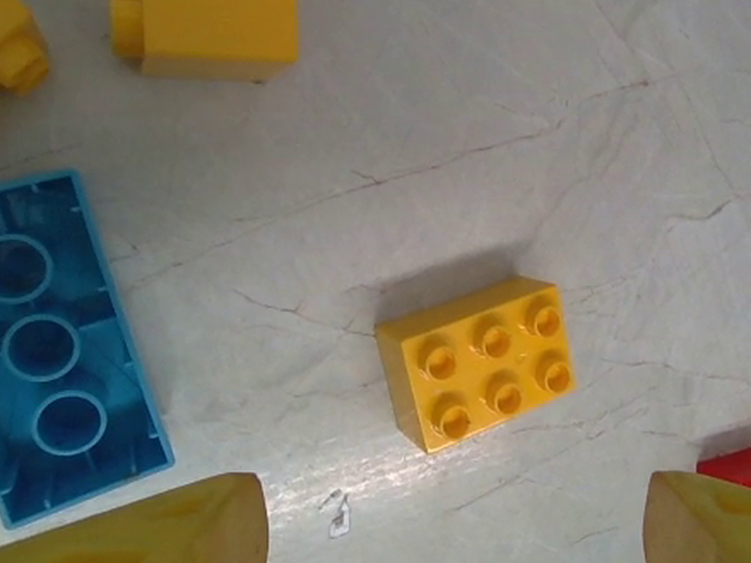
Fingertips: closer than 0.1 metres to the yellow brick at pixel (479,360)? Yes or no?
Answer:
yes
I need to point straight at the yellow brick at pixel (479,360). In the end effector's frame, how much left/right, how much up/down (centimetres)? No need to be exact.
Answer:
1 centimetre right and 3 centimetres down
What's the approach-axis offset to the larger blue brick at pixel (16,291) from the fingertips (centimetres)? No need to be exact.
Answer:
~4 centimetres
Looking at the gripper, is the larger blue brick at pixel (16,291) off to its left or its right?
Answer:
left
